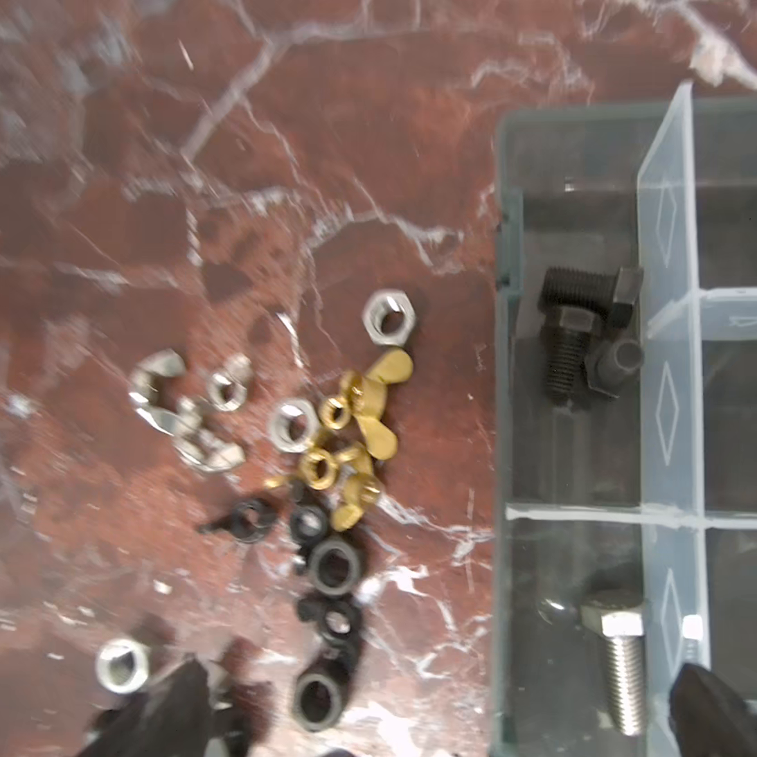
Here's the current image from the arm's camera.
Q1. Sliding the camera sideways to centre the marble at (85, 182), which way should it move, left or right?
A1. left

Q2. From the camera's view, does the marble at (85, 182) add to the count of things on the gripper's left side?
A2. yes

